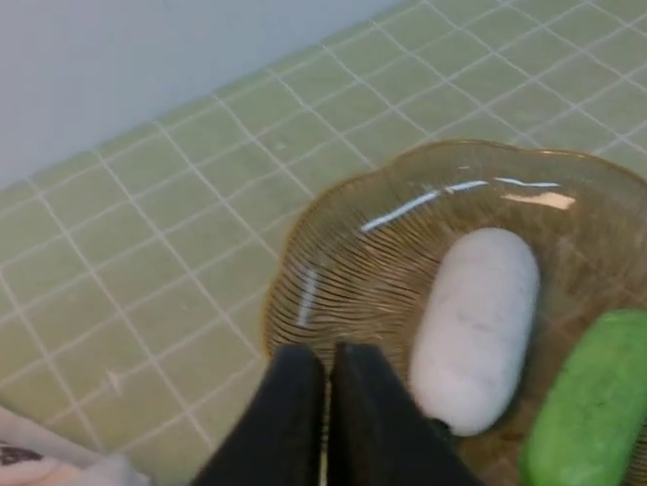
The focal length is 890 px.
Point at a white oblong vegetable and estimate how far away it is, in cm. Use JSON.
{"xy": [468, 351], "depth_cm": 41.8}
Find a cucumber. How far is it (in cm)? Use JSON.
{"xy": [604, 391], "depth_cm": 40.4}
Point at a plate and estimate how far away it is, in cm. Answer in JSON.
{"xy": [625, 253], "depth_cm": 47.8}
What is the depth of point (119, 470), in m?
0.374
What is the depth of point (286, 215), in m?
0.553
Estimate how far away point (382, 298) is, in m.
0.497
